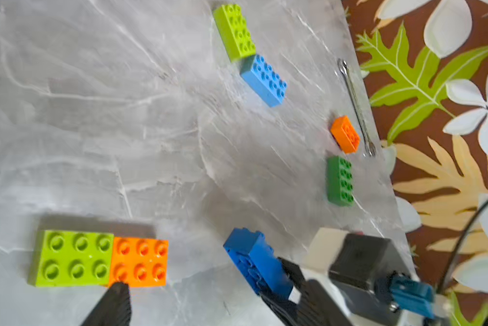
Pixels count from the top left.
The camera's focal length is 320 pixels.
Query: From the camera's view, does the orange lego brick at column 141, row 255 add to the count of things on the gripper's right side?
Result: no
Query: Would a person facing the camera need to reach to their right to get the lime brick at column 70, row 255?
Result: yes
